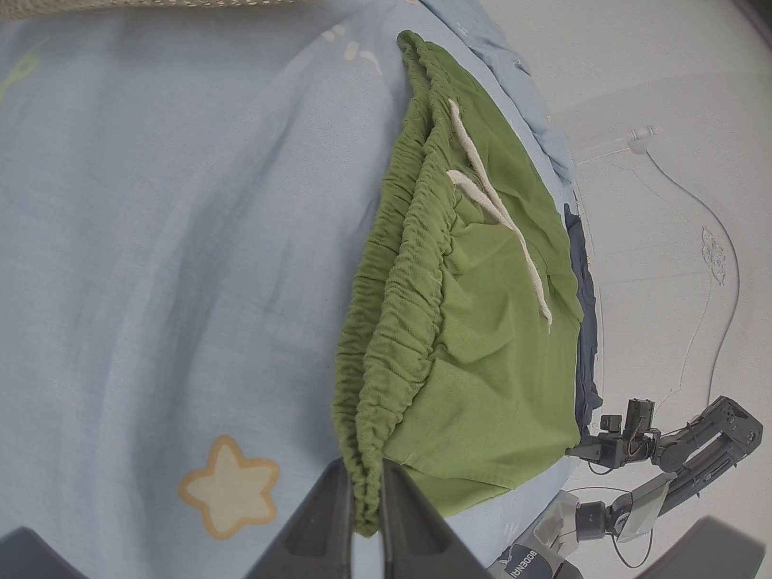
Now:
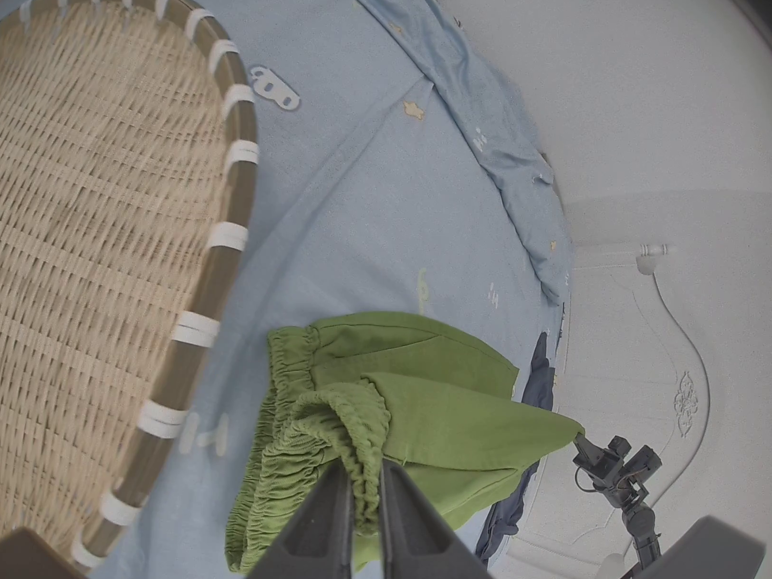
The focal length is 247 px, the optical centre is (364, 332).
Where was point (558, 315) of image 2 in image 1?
[572, 193]
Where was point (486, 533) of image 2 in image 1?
[580, 389]
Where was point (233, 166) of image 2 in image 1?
moved
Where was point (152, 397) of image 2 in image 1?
moved
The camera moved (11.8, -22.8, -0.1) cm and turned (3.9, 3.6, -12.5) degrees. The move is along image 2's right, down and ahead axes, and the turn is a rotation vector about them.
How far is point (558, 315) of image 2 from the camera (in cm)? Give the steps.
Same point in image 1: (572, 193)
Lens distortion: too large to triangulate
Depth ~ 83.1 cm
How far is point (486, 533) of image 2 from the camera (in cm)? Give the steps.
Same point in image 1: (580, 389)
Lens distortion: too large to triangulate
Depth ~ 45.0 cm
